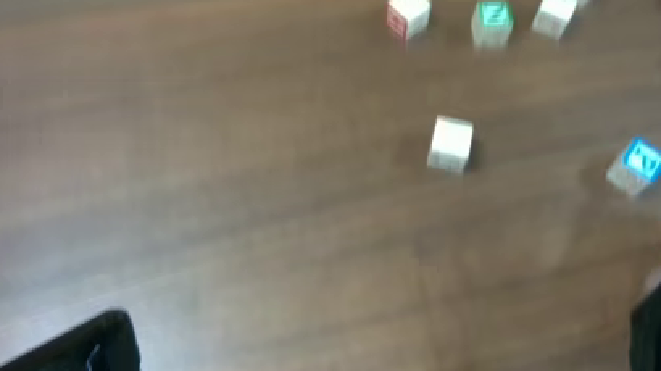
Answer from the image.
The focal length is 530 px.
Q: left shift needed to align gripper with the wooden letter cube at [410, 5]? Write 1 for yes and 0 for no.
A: 0
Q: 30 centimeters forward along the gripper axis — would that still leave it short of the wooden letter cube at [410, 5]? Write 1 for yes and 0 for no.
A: 1
